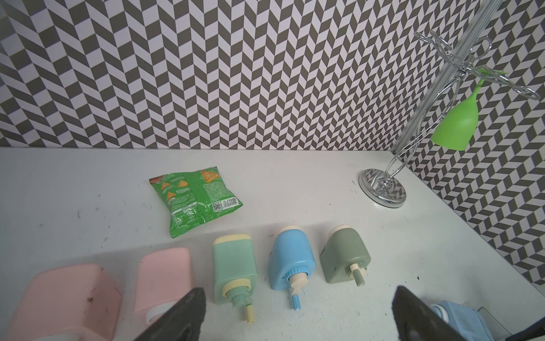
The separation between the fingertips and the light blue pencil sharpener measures 181 mm.
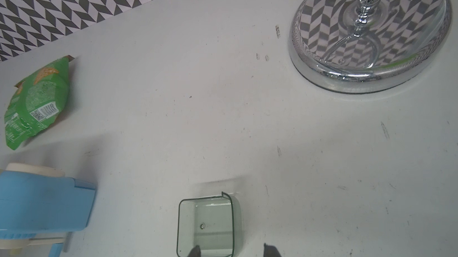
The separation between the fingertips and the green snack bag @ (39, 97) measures 388 mm.
